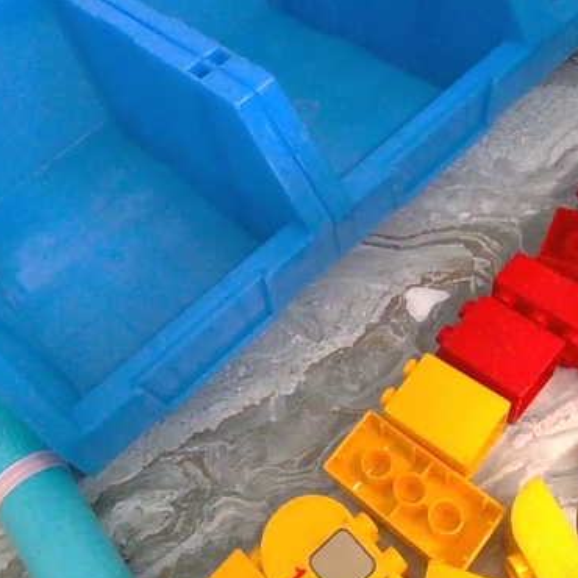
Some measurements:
For the teal cylinder at (52, 538) to get to the orange legos at (417, 467), it must be dragged across the image to the right.
The vertical direction in the image that takes the gripper toward the teal cylinder at (52, 538) is down.
